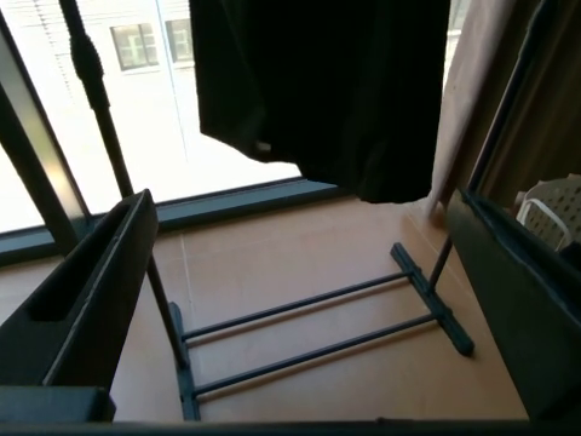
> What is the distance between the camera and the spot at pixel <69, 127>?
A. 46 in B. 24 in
A
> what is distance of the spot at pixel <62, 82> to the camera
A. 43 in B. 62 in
A
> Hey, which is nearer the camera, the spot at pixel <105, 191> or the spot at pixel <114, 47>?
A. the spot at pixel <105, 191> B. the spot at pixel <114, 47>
B
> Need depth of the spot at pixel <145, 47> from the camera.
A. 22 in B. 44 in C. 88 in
B
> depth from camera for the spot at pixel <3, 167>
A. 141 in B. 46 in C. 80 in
B
